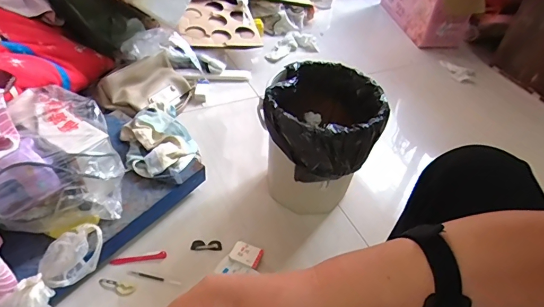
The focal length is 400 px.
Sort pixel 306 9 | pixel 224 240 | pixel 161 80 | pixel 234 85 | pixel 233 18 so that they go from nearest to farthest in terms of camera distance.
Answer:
pixel 224 240 → pixel 161 80 → pixel 234 85 → pixel 233 18 → pixel 306 9

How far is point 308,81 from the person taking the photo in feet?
2.965

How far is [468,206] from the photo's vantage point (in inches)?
16.98

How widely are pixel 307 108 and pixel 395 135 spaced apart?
76.12 inches

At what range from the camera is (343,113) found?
883 millimetres

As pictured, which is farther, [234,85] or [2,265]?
[234,85]

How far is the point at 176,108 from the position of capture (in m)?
1.107

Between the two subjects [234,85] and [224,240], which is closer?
[224,240]

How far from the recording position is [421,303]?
0.294m

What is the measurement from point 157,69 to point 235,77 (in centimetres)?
24.6

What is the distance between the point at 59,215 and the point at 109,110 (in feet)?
1.389

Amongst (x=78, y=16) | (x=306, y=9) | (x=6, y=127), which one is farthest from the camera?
(x=306, y=9)

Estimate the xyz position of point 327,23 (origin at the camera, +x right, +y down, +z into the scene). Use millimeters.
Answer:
(247, -574, 1743)

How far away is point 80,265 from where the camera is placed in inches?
26.91

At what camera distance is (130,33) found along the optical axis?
107.2 centimetres

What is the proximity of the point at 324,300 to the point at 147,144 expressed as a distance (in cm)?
68.1

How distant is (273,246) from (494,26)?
1115 millimetres

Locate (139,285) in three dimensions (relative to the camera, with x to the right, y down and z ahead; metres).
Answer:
(-0.250, 0.248, 0.745)

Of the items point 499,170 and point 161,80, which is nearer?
point 499,170

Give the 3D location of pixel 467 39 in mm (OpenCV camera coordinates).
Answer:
(741, -433, 1500)

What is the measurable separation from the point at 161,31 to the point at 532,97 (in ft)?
3.740

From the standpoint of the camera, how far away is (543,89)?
1386 mm

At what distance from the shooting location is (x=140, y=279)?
756mm
